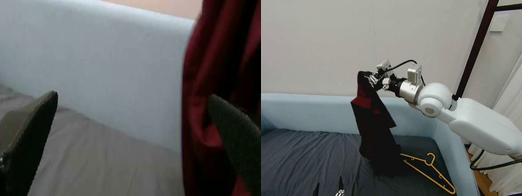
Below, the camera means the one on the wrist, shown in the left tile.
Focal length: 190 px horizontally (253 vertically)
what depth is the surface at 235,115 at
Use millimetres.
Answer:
Approximately 108 mm.
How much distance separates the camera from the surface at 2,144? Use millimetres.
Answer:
Approximately 79 mm.
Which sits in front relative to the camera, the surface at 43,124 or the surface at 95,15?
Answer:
The surface at 43,124.
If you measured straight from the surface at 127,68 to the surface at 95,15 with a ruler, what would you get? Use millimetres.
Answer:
Approximately 199 mm.
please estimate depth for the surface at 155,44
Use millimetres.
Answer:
Approximately 735 mm.
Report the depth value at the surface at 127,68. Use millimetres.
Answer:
Approximately 774 mm.
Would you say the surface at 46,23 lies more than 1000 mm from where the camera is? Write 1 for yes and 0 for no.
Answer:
0
